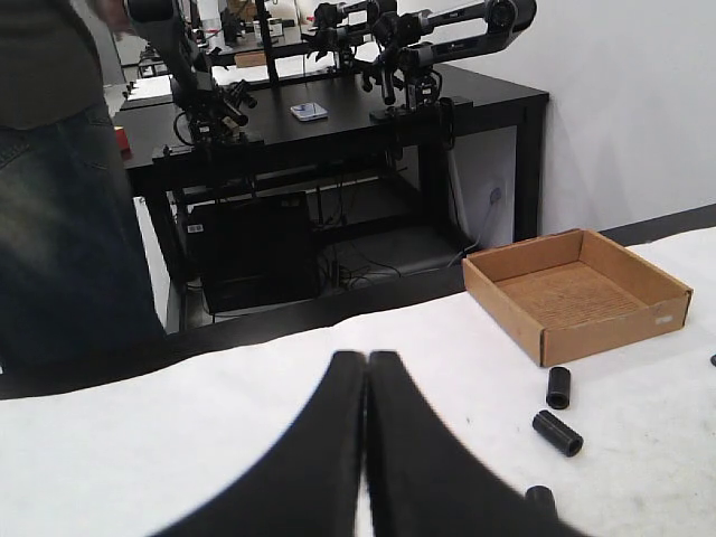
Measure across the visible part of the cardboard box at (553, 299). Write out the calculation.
True size ~ 17.0 cm
Endpoints: (489, 315), (667, 272)
Size in pixels = sqrt((667 - 489)**2 + (315 - 272)**2) = 183 px
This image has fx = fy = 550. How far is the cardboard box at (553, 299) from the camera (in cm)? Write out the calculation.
Distance = focal length * true size / size in pixels = 550 * 17.0 / 183 = 51.1 cm
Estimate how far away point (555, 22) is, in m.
1.367
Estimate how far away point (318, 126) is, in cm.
142.2
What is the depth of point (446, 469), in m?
0.074
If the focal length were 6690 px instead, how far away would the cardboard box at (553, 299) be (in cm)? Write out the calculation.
Distance = focal length * true size / size in pixels = 6690 * 17.0 / 183 = 621.5 cm
